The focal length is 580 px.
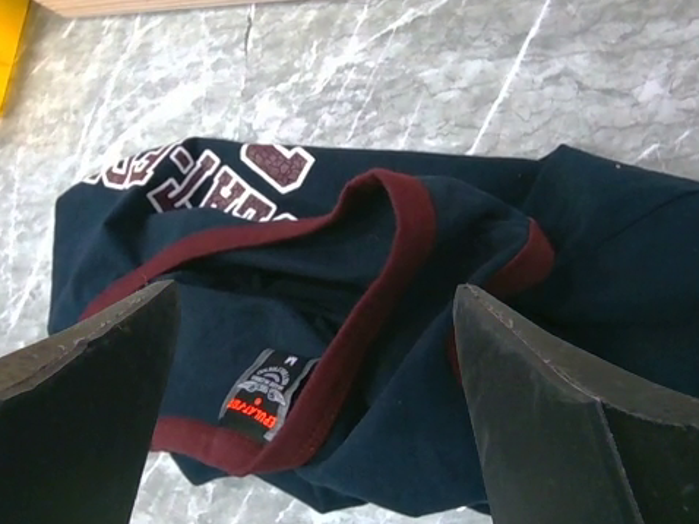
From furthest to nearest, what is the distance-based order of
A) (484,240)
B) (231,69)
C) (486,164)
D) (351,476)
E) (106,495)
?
(231,69) > (486,164) > (484,240) > (351,476) > (106,495)

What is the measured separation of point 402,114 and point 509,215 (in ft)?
0.439

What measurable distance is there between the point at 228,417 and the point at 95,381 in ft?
0.512

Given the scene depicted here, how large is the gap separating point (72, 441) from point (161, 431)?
7.91 inches

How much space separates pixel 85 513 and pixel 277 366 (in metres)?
0.161

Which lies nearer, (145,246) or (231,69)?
(145,246)

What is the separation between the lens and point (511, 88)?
1.042 feet

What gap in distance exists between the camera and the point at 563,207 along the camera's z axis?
261 millimetres

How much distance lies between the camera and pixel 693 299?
0.223 meters

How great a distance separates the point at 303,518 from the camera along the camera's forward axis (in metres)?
0.344

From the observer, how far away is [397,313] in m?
0.221

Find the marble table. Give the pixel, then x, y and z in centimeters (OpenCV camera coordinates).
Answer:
[439,56], at (5.3, -12.2, 33.6)

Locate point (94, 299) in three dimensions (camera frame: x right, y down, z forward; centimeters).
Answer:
(-15.0, 2.2, 33.4)

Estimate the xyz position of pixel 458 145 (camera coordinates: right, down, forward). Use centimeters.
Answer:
(6.2, -6.7, 32.7)

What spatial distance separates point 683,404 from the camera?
0.250ft

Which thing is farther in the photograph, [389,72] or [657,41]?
[389,72]

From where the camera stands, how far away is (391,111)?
34.5 centimetres

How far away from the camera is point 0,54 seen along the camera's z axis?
0.476 m
